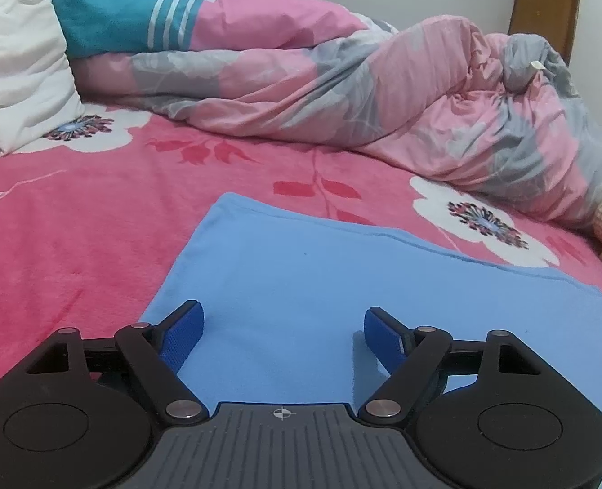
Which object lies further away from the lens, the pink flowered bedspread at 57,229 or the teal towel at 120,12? the teal towel
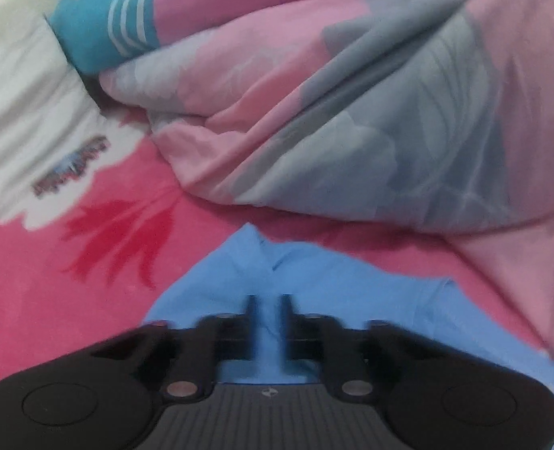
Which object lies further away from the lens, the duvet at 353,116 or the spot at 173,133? the spot at 173,133
